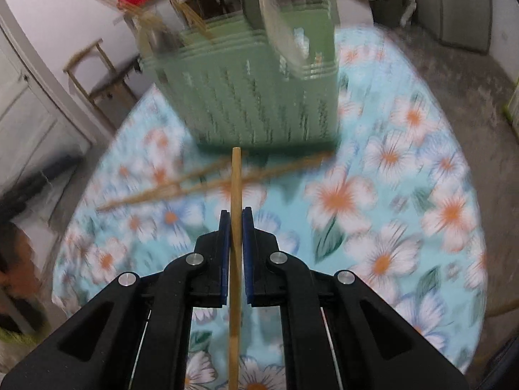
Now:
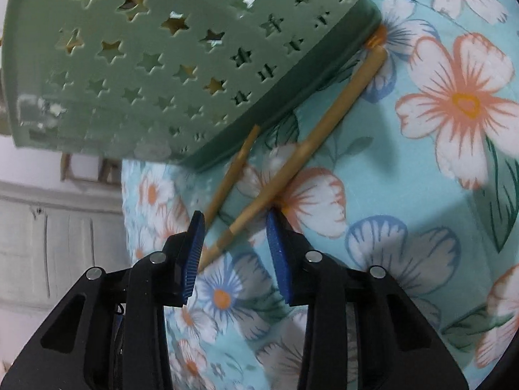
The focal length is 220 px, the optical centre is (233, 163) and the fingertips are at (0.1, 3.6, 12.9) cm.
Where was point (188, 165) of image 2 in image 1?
[198, 144]
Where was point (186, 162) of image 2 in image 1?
[202, 141]
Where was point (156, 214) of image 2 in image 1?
[157, 154]
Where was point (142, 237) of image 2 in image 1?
[135, 162]
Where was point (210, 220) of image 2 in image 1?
[193, 177]
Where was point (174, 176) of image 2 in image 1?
[185, 142]
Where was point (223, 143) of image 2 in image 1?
[228, 147]
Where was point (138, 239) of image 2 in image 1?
[129, 160]
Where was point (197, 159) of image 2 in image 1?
[208, 146]
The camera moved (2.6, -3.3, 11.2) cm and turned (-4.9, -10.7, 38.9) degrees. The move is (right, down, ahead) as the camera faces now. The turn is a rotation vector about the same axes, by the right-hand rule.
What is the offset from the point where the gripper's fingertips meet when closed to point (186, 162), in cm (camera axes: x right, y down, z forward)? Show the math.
Same point in image 1: (202, 141)
Lens distortion: small
Corrected for the turn = (202, 141) rotated by (4.9, 10.7, -38.9) degrees = (227, 135)
Shift in x = 227 - 186 = 41 px
Pixels from centre = 227 - 233 = -6 px
Depth = (focal length * move right - pixels from centre * move ahead) / shift = (220 * 2.6 - (-6) * 11.2) / 41 = (572 - (-67.2)) / 41 = 639.2 / 41 = 15.6 cm
Right of the camera = (x - centre x) * depth / focal length = (186 - 233) * 15.6 / 220 = -3.3 cm
Down from the camera = (y - centre y) * depth / focal length = (162 - 163) * 15.6 / 220 = -0.1 cm
From the fingertips = (right, down, depth) - fingertips = (-3.3, -0.1, 15.6) - (0.1, 3.6, 12.9) = (-3.4, -3.7, 2.7) cm
Would closing now pinch that exact spot? no
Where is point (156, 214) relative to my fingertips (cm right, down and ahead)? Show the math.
Same point in image 1: (157, 154)
Lens distortion: small
Corrected for the turn = (157, 154) rotated by (4.9, 10.7, -38.9) degrees = (202, 172)
Shift in x = 202 - 156 = 46 px
Pixels from centre = 202 - 233 = -31 px
Depth = (focal length * move right - pixels from centre * move ahead) / shift = (220 * 2.6 - (-31) * 11.2) / 46 = (572 - (-347.2)) / 46 = 919.2 / 46 = 20.0 cm
Right of the camera ≈ -7.5 cm
Down from the camera ≈ 4.9 cm
From the fingertips = (right, down, depth) - fingertips = (-7.5, 4.9, 20.0) - (0.1, 3.6, 12.9) = (-7.6, 1.3, 7.1) cm
Would closing now pinch that exact spot? no
